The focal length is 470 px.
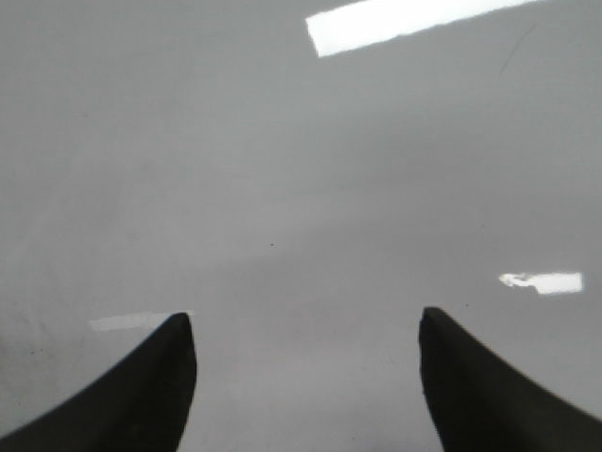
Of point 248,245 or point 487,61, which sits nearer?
point 487,61

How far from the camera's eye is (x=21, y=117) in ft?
0.974

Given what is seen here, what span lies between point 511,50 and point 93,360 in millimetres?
289

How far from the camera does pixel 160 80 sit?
0.874 ft

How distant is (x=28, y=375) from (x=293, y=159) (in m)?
0.222

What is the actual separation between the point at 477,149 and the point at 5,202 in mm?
287

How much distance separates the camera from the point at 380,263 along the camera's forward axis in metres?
0.237

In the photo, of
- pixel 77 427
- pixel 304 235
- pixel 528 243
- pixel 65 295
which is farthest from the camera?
pixel 65 295

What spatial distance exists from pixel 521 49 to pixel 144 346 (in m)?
0.208

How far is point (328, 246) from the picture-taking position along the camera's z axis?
0.801ft

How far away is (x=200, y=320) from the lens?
271 mm

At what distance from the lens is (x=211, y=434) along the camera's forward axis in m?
0.271

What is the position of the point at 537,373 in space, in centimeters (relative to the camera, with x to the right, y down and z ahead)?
(11.1, 6.9, 22.1)

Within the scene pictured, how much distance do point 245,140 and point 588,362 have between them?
19.8cm

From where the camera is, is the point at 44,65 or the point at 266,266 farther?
the point at 44,65

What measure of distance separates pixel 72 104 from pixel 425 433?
0.895 feet

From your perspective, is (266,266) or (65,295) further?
(65,295)

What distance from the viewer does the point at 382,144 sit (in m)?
0.233

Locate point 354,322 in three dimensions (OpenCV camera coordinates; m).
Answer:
(0.028, 0.051, 0.245)

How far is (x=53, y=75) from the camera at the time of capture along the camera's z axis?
0.288 meters

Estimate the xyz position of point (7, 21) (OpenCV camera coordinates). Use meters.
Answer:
(-0.187, -0.130, 0.297)

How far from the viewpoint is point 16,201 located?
0.301 meters

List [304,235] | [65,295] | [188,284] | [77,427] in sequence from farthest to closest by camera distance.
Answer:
1. [65,295]
2. [188,284]
3. [304,235]
4. [77,427]
